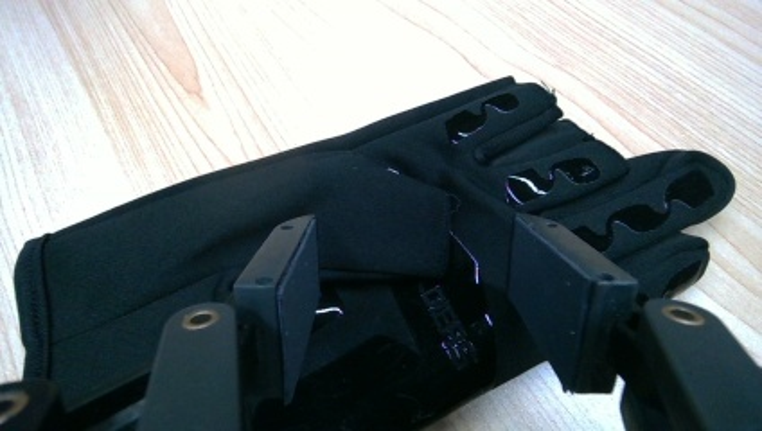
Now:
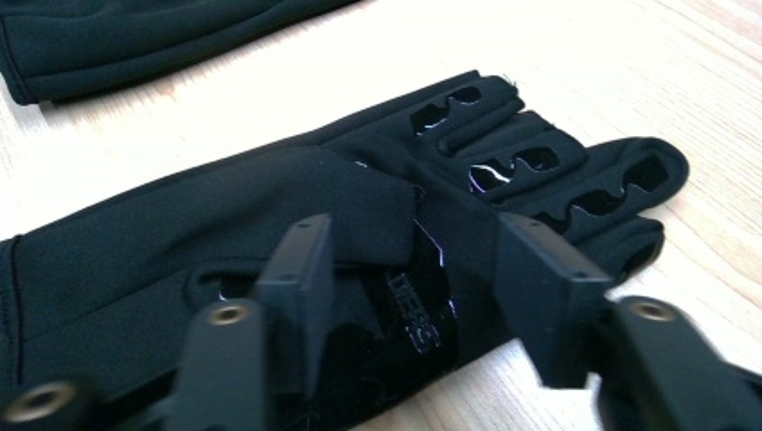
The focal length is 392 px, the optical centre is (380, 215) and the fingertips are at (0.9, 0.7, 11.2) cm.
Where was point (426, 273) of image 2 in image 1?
[461, 285]
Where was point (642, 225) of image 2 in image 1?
[686, 242]
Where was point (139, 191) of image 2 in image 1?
[167, 192]
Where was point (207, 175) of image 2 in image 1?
[237, 177]
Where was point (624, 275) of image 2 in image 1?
[667, 294]
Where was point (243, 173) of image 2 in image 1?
[276, 176]
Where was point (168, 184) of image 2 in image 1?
[196, 185]
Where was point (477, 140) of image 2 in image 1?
[514, 149]
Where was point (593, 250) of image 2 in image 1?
[635, 267]
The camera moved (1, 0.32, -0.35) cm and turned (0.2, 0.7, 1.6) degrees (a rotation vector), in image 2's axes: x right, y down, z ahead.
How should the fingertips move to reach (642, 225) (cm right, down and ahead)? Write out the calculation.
In image 1: (686, 242)
Lens distortion: small
Without the rotation = (686, 242) rotated by (-0.2, -0.7, -1.6) degrees = (679, 235)
Disparity in x = 679 - 642 = 37 px
Pixels from centre = 679 - 380 = 299 px
Depth = (focal length × move right - pixels from centre × move ahead) / disparity = (392 × 1 - 299 × (-0.35)) / 37 = (392 - (-104.65)) / 37 = 496.65 / 37 = 13.4 cm
Right of the camera ≈ 9.1 cm
Down from the camera ≈ 0.4 cm
Offset = (right, down, depth) - fingertips = (9.1, 0.4, 13.4) - (0.9, 0.7, 11.2) = (8.2, -0.3, 2.2) cm
Between the fingers? no
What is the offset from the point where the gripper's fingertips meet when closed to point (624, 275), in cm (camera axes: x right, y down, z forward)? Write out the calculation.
In image 1: (667, 294)
Lens distortion: small
Without the rotation = (667, 294) rotated by (-0.2, -0.7, -1.6) degrees = (662, 287)
Disparity in x = 662 - 624 = 38 px
Pixels from centre = 662 - 380 = 282 px
Depth = (focal length × move right - pixels from centre × move ahead) / disparity = (392 × 1 - 282 × (-0.35)) / 38 = (392 - (-98.7)) / 38 = 490.7 / 38 = 12.9 cm
Right of the camera = (x - centre x) × depth / focal length = (624 - 380) × 12.9 / 392 = 8.0 cm
Down from the camera = (y - centre y) × depth / focal length = (275 - 215) × 12.9 / 392 = 2.0 cm
Offset = (right, down, depth) - fingertips = (8.0, 2.0, 12.9) - (0.9, 0.7, 11.2) = (7.1, 1.3, 1.7) cm
Between the fingers? no
